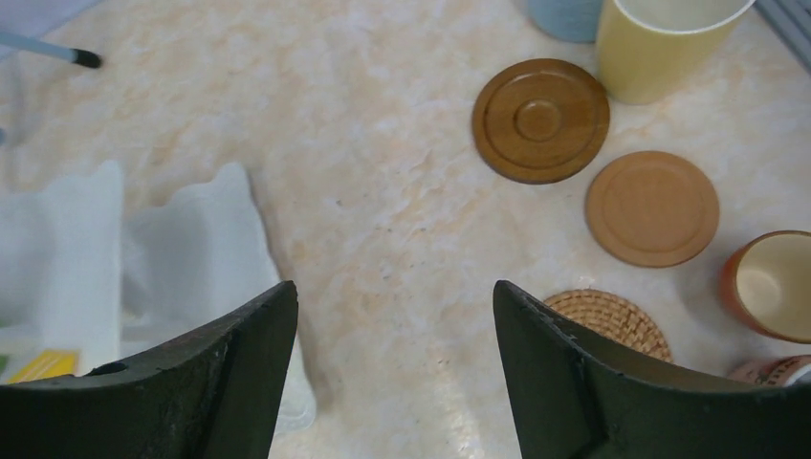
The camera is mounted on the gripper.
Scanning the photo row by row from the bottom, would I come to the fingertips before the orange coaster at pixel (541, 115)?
Yes.
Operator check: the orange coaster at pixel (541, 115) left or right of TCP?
Right.
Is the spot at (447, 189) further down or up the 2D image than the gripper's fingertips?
Up.
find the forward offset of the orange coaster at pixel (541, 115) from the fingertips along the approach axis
Approx. 21.6 centimetres.
